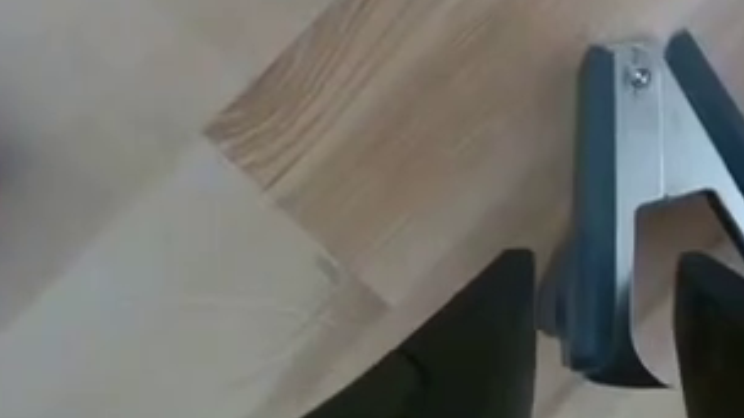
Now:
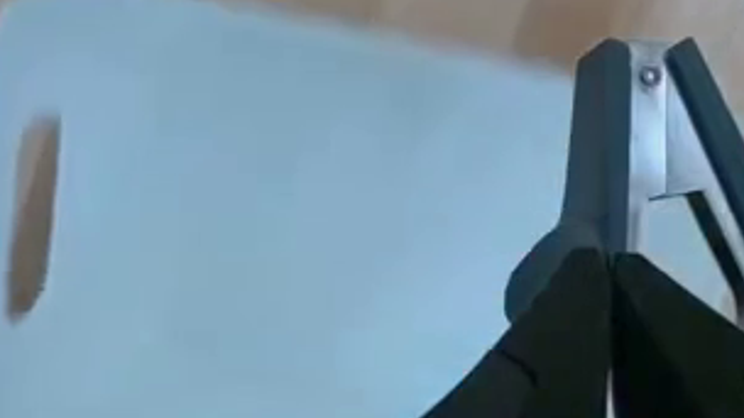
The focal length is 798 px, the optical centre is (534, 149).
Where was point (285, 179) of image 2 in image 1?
out of view
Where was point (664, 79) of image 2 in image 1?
moved
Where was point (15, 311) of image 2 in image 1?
out of view
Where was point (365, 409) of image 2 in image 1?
out of view
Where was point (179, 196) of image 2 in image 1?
out of view
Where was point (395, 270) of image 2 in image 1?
out of view
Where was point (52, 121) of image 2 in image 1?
out of view
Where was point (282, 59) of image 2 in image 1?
out of view
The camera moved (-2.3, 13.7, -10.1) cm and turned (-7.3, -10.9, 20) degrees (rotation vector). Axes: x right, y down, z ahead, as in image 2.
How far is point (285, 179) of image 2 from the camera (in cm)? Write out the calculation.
Match in image 1: out of view, so can't triangulate
Estimated depth ≈ 26.7 cm
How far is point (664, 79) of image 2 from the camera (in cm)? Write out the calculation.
Match in image 1: it moved, so can't triangulate
Estimated depth ≈ 13.7 cm
